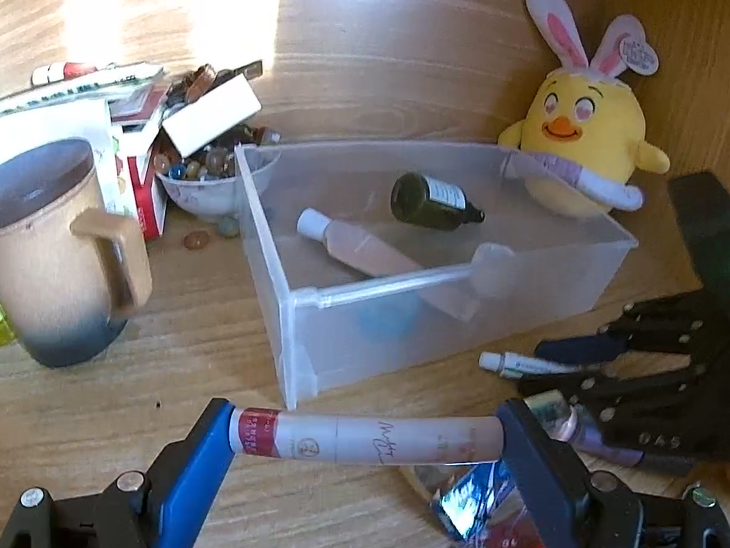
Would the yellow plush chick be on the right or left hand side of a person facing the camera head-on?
Left.
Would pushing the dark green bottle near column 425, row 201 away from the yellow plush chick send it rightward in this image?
No.
